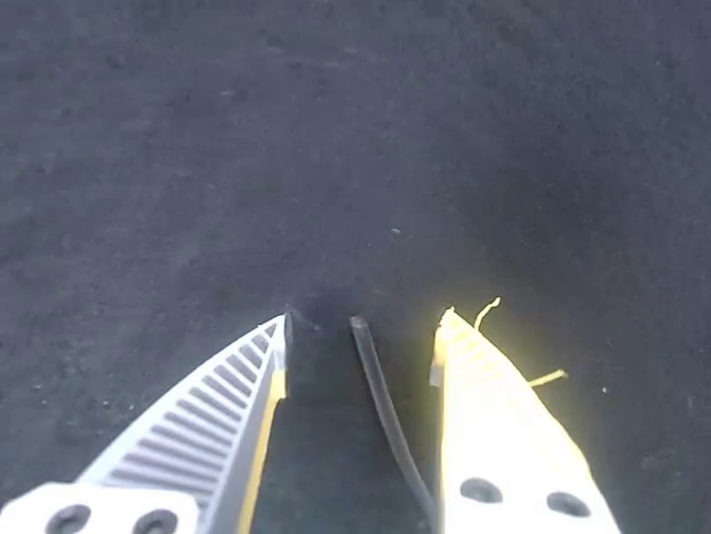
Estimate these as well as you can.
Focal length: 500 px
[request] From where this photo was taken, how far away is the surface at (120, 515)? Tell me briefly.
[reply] About 6.7 cm.
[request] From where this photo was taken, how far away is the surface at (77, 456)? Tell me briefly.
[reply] About 12.7 cm.
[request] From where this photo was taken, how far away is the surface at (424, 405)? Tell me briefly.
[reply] About 14.0 cm.
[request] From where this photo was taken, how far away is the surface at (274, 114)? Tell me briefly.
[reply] About 12.4 cm.
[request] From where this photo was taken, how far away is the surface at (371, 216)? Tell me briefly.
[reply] About 13.1 cm.
